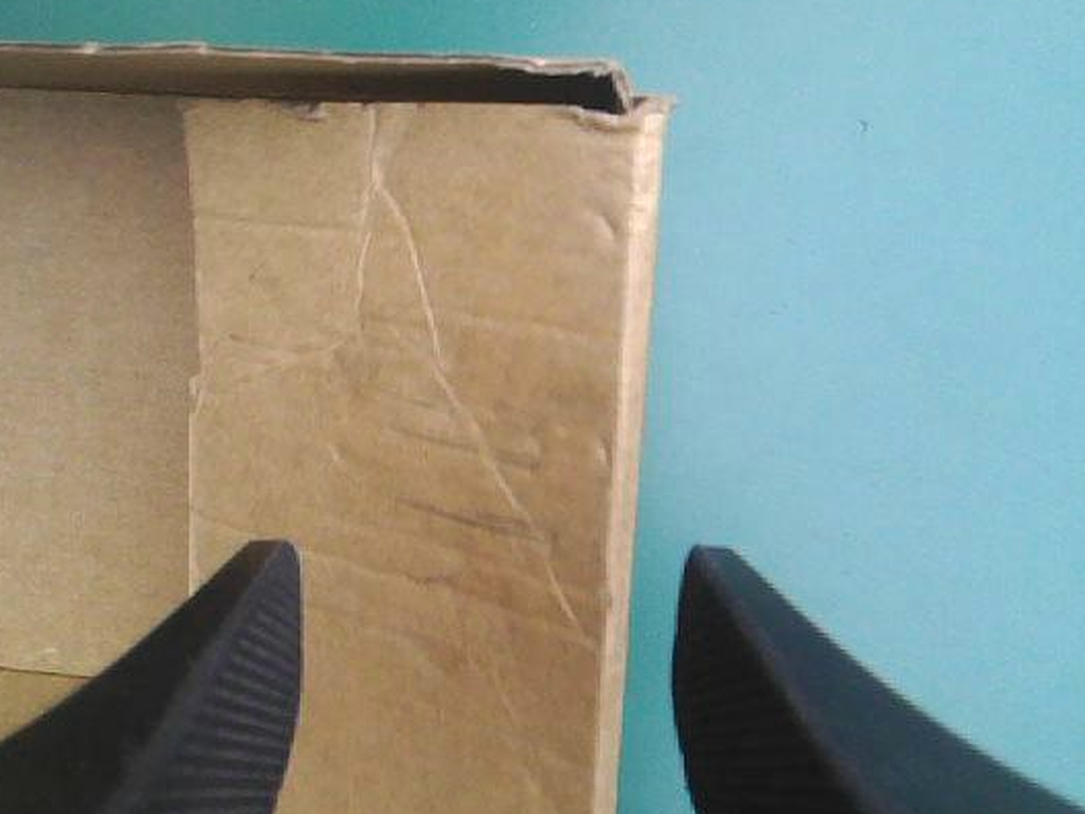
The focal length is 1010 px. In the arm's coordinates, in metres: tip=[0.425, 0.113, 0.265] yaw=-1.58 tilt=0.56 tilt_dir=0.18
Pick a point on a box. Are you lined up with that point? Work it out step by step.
Box: at (179, 303)
Where the gripper would land: (549, 572)
Gap right in the picture ≈ -0.117 m
Gap up in the picture ≈ 0.081 m
Picture right, in the arm's axes = (cos(yaw), sin(yaw)) = (cos(-1.58), sin(-1.58)) = (-0.009, -1.000)
Picture up, in the arm's axes = (-sin(yaw), cos(yaw)) = (1.000, -0.009)
Move = gap right * picture right + gap up * picture up = -0.117 * (-0.009, -1.000) + 0.081 * (1.000, -0.009) = (0.082, 0.116) m
Goal = tip + move = (0.425, 0.113) + (0.082, 0.116) = (0.507, 0.229) m
Length of the move = sqrt(0.082^2 + 0.116^2) = 0.142 m
Lined up (within 0.02 m)? 0.142 >= 0.02, so no
